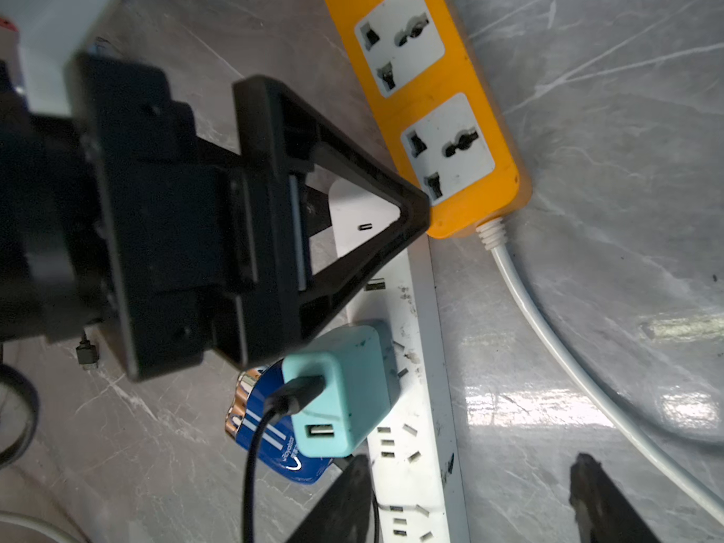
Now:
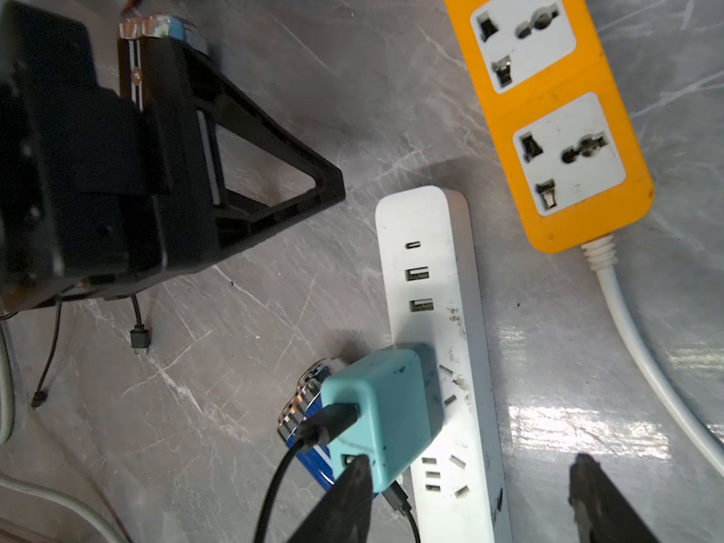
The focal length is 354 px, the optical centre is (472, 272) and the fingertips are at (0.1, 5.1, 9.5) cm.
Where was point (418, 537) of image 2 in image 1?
[375, 500]
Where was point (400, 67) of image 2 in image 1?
[309, 73]
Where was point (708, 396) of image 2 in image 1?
[596, 352]
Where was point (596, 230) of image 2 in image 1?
[477, 215]
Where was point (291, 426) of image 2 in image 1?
[237, 425]
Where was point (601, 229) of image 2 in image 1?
[481, 214]
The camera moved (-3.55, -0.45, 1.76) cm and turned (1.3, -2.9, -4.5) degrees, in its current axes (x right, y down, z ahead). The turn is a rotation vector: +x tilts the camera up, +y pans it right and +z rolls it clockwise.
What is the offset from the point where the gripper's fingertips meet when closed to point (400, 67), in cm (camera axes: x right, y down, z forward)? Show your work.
Match in image 1: (309, 73)
Lens distortion: small
Without the rotation = (309, 73) rotated by (-1.3, 2.9, 4.5) degrees = (347, 76)
Disparity in x = 347 − 400 = -53 px
Pixels from centre = 347 − 472 = -125 px
Depth = (focal length × move right − pixels from centre × move ahead) ÷ disparity = (354 × (-3.55) − (-125) × 1.76) ÷ (-53) = (-1256.7 − (-220)) ÷ (-53) = -1036.7 ÷ (-53) = 19.6 cm
Right of the camera ≈ -4.0 cm
Down from the camera ≈ -10.6 cm
Offset = (right, down, depth) − fingertips = (-4.0, -10.6, 19.6) − (0.1, 5.1, 9.5) = (-4.1, -15.7, 10.1) cm
Between the fingers? no
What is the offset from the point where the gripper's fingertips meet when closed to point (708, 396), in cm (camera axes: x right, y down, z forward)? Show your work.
Match in image 1: (596, 352)
Lens distortion: small
Without the rotation = (596, 352) rotated by (-1.3, 2.9, 4.5) degrees = (610, 373)
Disparity in x = 610 − 708 = -98 px
Pixels from centre = 610 − 472 = 138 px
Depth = (focal length × move right − pixels from centre × move ahead) ÷ disparity = (354 × (-3.55) − 138 × 1.76) ÷ (-98) = (-1256.7 − 242.88) ÷ (-98) = -1499.58 ÷ (-98) = 15.3 cm
Right of the camera ≈ 10.2 cm
Down from the camera ≈ 5.0 cm
Offset = (right, down, depth) − fingertips = (10.2, 5.0, 15.3) − (0.1, 5.1, 9.5) = (10.1, -0.1, 5.8) cm
Between the fingers? no
